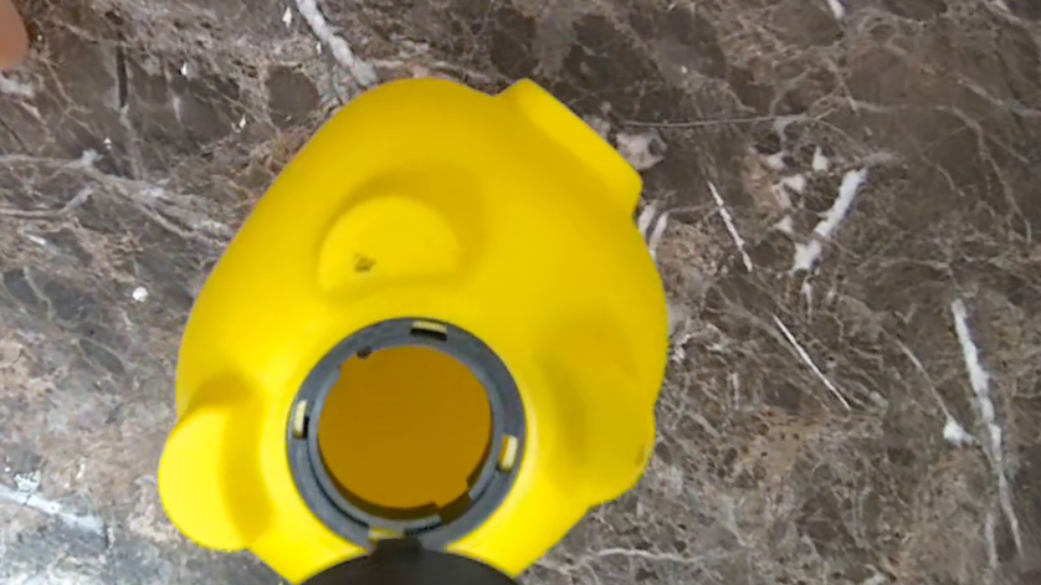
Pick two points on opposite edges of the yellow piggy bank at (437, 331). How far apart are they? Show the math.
Physical span ≈ 10.0 cm
Endpoints: (185, 331), (667, 331)
Span in pixels = 667 − 185 = 482 px
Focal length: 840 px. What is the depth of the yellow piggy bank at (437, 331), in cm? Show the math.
Distance = focal length × physical span / span in pixels = 840 × 10.0 / 482 = 17.4 cm
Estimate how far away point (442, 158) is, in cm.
16.1
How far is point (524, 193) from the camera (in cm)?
16.3
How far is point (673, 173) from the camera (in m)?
0.270
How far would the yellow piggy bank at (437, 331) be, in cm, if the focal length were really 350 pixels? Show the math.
Distance = focal length × physical span / span in pixels = 350 × 10.0 / 482 = 7.3 cm
